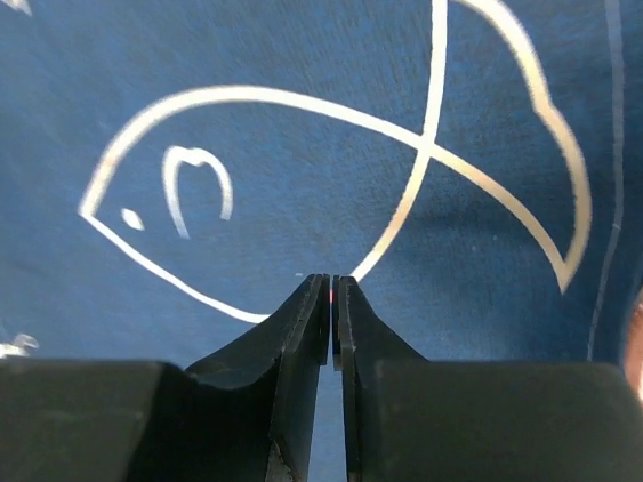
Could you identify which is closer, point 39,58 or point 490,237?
point 490,237

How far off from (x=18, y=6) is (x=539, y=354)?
25.7cm

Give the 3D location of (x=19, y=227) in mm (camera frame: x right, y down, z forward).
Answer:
(-186, -8, 286)

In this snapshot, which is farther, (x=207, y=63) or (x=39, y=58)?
(x=39, y=58)

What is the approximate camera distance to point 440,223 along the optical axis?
0.155 meters

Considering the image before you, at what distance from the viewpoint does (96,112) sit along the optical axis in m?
0.207

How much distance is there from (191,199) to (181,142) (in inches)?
1.06

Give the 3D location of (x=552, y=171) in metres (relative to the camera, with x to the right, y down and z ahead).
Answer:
(0.069, -0.021, 0.130)

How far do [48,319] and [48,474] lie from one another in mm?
349

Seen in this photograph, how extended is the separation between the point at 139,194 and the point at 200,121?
0.060m

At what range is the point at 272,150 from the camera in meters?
0.174

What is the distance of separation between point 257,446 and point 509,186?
111 mm

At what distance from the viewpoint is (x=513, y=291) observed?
0.505 feet

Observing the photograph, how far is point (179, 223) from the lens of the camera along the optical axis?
217 mm

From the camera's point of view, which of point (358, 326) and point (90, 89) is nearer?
point (358, 326)

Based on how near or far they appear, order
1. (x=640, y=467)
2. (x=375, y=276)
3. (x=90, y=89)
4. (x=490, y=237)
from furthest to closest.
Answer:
1. (x=90, y=89)
2. (x=375, y=276)
3. (x=490, y=237)
4. (x=640, y=467)

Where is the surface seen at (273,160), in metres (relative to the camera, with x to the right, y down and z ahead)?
(-0.019, -0.031, 0.176)

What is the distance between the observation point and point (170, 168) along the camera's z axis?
20.2 centimetres

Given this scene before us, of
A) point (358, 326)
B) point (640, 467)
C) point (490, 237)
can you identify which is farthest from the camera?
point (490, 237)

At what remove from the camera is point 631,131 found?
0.381 feet

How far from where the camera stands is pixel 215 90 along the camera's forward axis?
172 mm

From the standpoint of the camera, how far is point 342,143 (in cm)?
15.9

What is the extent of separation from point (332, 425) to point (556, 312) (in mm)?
139
